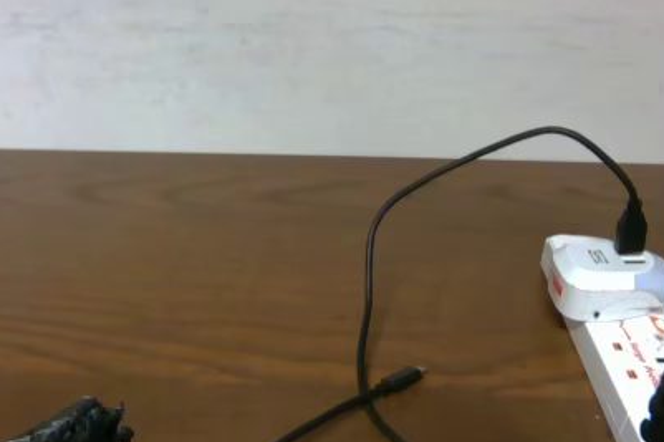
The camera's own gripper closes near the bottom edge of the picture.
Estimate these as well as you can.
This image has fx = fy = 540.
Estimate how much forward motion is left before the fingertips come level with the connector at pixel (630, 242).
23.0 cm from the fingertips.
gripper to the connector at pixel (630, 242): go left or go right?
Right, judging by the image.
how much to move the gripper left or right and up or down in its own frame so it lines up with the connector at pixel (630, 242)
Move 16.4 cm right and 6.9 cm down.
